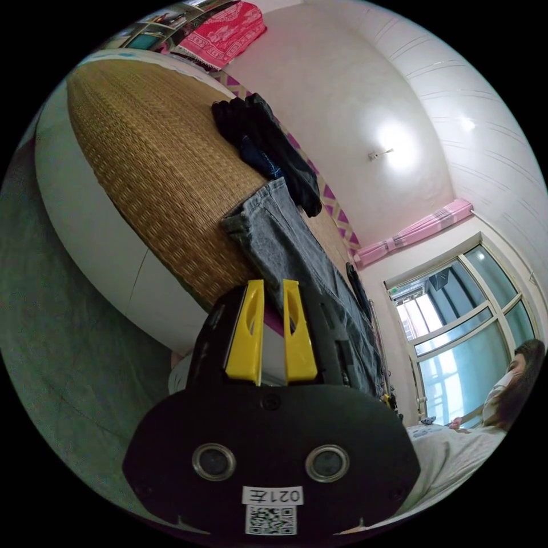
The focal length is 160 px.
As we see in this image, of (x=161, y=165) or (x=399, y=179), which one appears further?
(x=399, y=179)

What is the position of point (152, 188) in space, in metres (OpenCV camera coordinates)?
(-0.142, -0.101, 0.131)

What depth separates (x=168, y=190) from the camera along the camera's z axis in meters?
0.144

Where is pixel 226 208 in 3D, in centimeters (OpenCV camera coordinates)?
(-7.4, -10.0, 21.5)

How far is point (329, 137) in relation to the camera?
67.48 inches

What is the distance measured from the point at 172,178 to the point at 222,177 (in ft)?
0.357

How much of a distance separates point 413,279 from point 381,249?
2.548 feet

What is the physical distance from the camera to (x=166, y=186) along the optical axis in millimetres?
142

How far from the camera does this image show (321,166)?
6.636 ft

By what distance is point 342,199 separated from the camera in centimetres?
233.4

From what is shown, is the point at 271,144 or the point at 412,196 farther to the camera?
the point at 412,196

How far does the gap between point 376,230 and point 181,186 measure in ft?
10.333

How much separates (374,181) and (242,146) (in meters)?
2.611

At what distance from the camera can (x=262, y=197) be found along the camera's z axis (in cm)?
31.1

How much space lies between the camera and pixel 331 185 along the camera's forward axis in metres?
2.201

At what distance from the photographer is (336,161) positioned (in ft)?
6.356

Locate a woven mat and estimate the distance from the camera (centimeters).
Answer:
(160, 165), 13.5 centimeters

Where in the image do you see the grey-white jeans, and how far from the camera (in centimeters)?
(286, 251), 31.2 centimeters

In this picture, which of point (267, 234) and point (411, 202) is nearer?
point (267, 234)
